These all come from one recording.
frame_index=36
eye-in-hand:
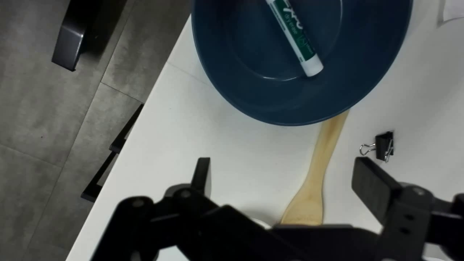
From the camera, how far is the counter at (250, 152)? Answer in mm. ~327 millimeters
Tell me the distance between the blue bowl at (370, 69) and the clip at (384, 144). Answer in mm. ~139 millimeters
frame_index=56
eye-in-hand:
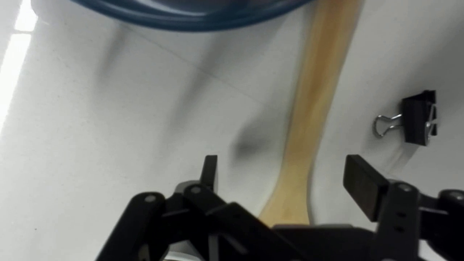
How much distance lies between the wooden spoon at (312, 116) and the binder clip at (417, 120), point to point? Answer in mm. ~72 millimeters
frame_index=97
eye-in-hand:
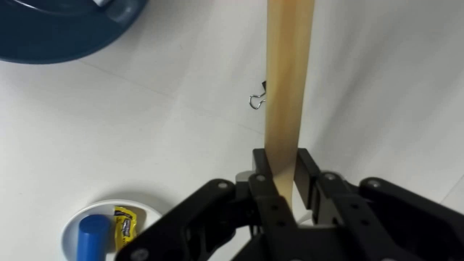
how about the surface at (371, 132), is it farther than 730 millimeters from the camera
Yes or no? No
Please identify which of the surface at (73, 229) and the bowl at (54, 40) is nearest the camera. The bowl at (54, 40)
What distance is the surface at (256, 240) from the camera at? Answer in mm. ~90 millimeters
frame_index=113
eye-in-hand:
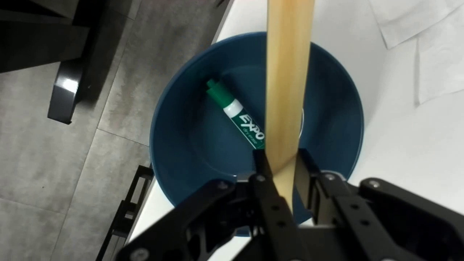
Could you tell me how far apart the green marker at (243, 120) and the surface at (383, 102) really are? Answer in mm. ~166 millimeters
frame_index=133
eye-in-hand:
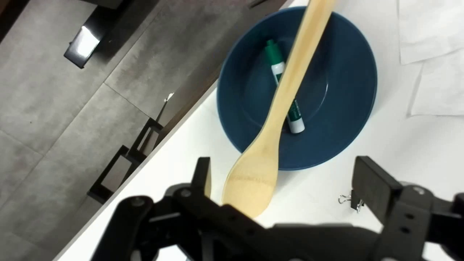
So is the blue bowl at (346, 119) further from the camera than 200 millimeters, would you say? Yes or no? Yes
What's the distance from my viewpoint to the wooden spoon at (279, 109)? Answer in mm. ~282 millimeters
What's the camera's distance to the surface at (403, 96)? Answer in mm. ~373 millimeters
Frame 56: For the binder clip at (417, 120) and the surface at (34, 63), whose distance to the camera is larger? The binder clip at (417, 120)
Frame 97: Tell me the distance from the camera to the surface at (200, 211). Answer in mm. ~102 millimeters
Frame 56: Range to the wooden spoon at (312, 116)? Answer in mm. ~181 millimeters
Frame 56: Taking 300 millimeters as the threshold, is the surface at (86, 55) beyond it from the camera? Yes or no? No
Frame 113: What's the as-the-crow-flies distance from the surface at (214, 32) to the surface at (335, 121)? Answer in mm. ~881 millimeters
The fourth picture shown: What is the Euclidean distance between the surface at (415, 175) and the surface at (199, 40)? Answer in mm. ~883 millimeters
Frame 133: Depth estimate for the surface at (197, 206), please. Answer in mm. ~105 millimeters
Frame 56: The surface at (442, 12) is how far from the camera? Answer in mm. ~164 millimeters
